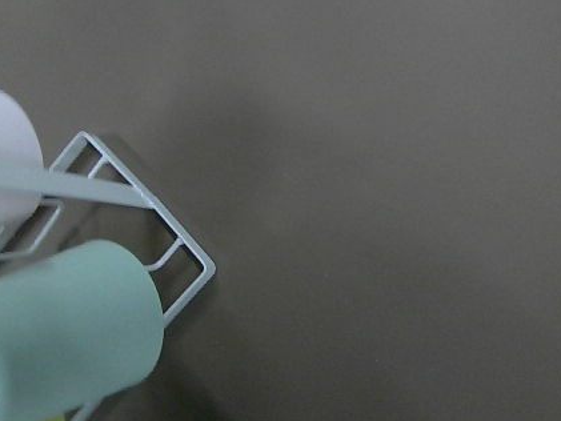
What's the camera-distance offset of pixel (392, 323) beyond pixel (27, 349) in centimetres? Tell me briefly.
Roughly 8.5 centimeters.
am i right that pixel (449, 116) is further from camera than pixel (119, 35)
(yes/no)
No
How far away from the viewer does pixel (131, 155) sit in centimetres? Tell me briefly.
About 44.1 centimeters from the camera.
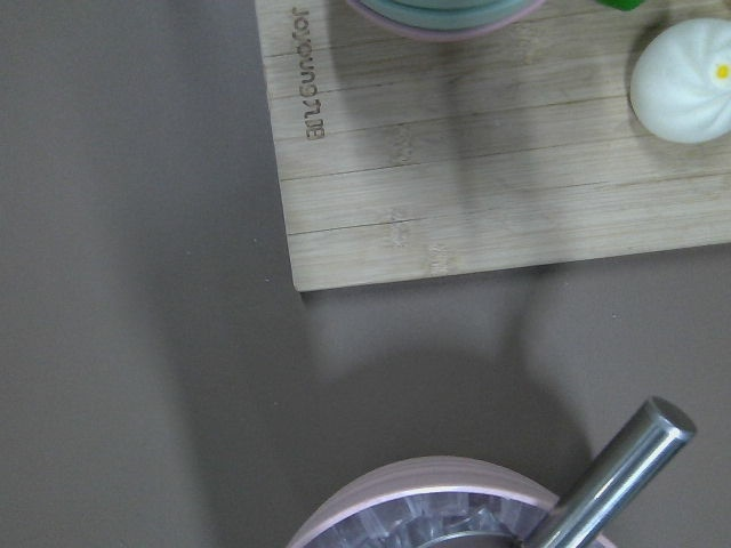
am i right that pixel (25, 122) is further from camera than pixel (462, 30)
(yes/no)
Yes
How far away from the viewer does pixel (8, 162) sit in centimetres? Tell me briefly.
About 32.2 centimeters from the camera.
